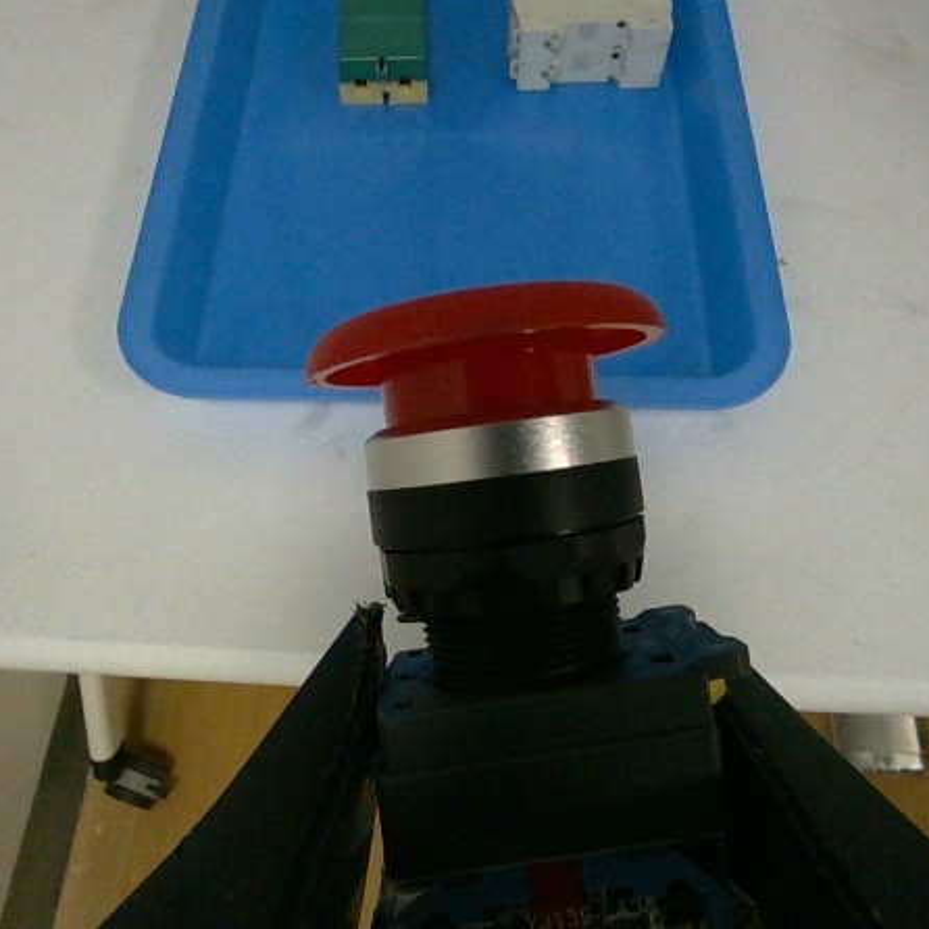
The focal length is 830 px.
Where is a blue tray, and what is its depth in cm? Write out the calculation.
Location: (305, 211)
Edges: (157, 168), (757, 168)
Size in the image = 757 - 157 = 600 px
Physical size ≈ 26.3 cm
Depth = focal length · physical size / size in the image = 830 · 26.3 / 600 = 36.4 cm
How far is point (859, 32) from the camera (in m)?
0.451
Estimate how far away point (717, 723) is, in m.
0.080
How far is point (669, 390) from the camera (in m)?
0.320
